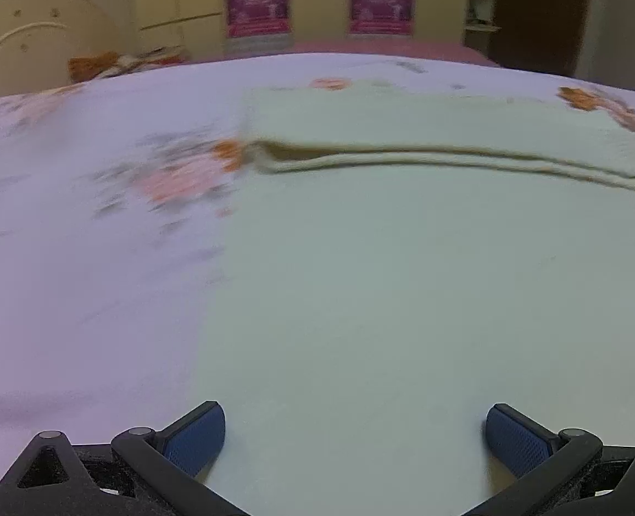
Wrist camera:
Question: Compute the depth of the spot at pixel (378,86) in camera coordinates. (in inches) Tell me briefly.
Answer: Somewhere near 16.8 inches.

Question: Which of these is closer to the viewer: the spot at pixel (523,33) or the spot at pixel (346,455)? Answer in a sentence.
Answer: The spot at pixel (346,455) sits closer.

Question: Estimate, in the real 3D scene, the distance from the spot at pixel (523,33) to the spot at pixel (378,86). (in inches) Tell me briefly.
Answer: About 118.0 inches apart.

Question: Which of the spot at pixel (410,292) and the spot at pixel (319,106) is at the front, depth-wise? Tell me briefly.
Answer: Should be the spot at pixel (410,292).

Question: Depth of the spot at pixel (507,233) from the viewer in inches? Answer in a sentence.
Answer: The camera is 8.6 inches from the spot at pixel (507,233).

